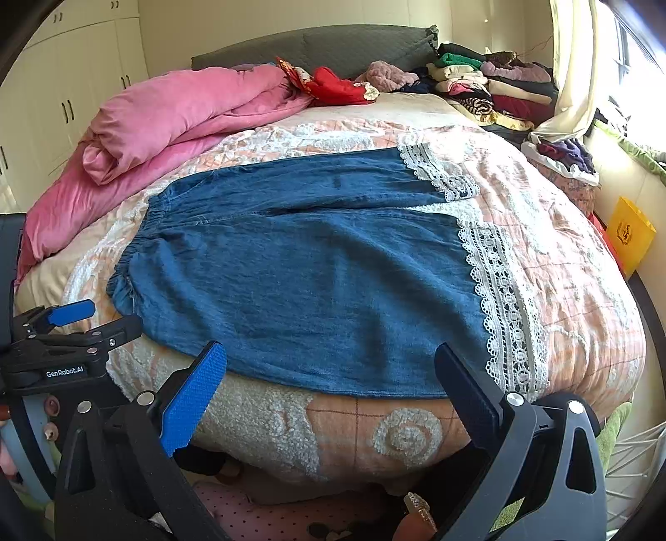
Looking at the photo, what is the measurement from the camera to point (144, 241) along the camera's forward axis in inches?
11.85

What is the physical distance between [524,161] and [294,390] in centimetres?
70.7

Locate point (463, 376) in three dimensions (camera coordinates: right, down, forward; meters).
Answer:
(0.049, 0.038, 0.080)

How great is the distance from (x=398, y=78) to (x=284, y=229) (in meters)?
1.674

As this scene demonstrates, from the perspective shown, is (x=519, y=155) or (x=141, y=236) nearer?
(x=141, y=236)

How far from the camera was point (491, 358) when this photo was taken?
0.568 ft

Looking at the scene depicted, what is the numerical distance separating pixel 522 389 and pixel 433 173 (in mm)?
346

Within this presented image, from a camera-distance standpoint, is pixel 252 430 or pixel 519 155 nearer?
pixel 252 430

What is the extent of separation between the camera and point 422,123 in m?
0.682

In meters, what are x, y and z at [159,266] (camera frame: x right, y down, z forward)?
(-0.203, -0.009, 0.255)

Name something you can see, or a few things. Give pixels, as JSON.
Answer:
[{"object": "yellow bag", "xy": [631, 235]}]

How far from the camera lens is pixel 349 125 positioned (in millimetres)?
622

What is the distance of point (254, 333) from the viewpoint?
21.6 centimetres

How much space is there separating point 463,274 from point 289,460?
0.245 meters

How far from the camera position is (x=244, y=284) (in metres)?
0.248

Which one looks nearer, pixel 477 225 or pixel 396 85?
pixel 477 225

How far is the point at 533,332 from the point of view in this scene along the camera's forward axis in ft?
0.571

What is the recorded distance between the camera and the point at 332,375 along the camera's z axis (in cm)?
19.0
